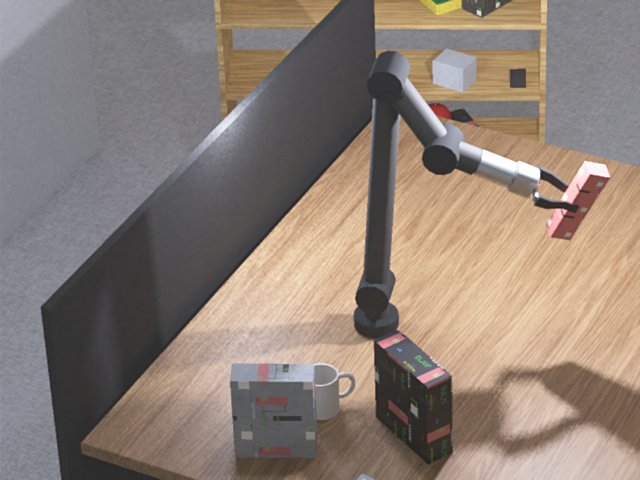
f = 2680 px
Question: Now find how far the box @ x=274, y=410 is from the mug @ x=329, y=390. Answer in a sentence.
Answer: The vector from the mug @ x=329, y=390 to the box @ x=274, y=410 has a length of 0.16 meters.

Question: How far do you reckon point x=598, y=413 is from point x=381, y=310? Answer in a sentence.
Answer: From point x=598, y=413 to point x=381, y=310 it is 0.50 meters.

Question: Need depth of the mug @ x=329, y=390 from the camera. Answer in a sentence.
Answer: The mug @ x=329, y=390 lies at roughly 5.27 meters from the camera.

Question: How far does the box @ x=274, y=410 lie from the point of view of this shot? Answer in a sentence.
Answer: The camera sees the box @ x=274, y=410 at a depth of 5.15 meters.

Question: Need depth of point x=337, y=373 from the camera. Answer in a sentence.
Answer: The depth of point x=337, y=373 is 5.28 meters.

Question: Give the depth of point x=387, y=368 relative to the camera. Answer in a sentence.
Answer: Point x=387, y=368 lies at roughly 5.18 meters from the camera.

